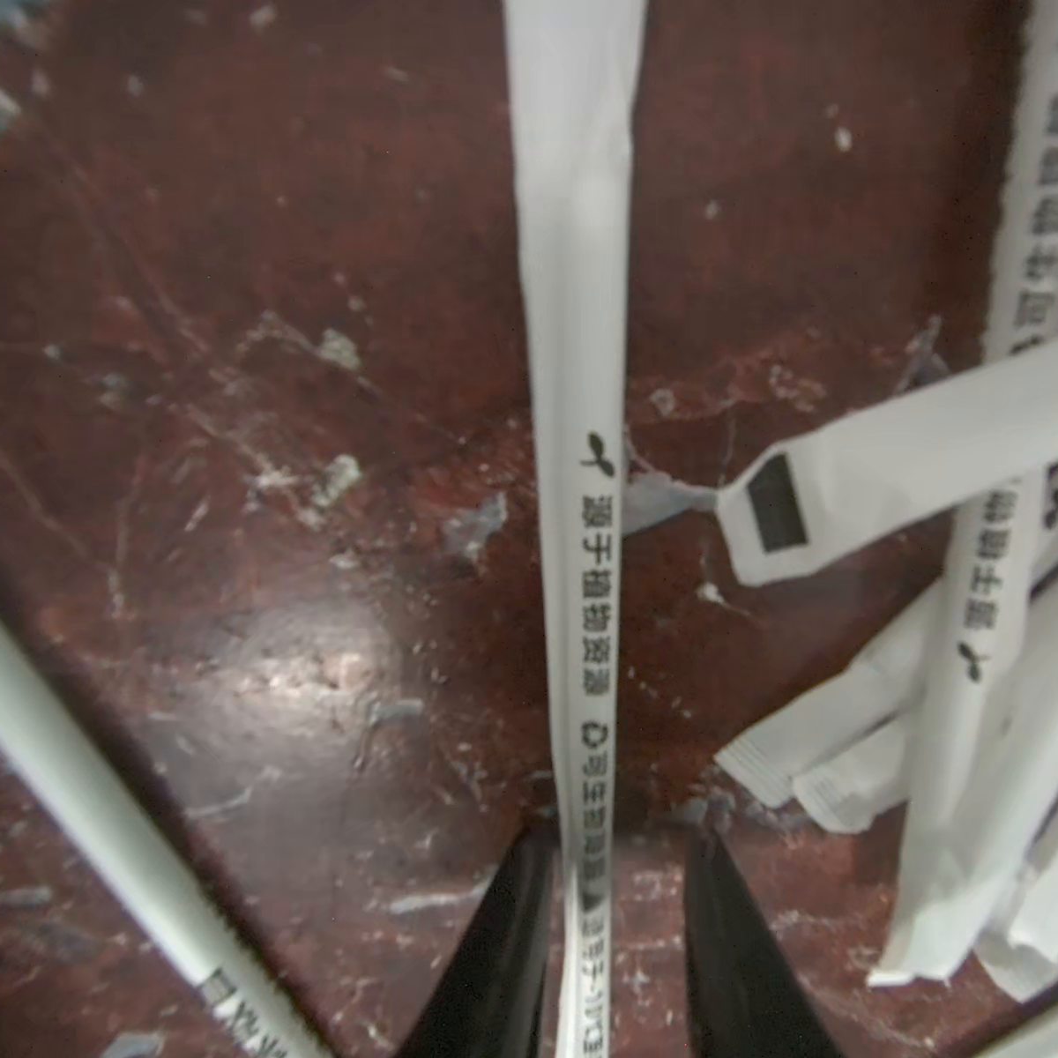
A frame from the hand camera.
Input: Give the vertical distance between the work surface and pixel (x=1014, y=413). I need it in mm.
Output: 19 mm.
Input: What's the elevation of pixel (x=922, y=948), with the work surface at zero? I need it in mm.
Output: 16 mm.
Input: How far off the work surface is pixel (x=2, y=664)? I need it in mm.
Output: 0 mm.
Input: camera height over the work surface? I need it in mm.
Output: 77 mm.
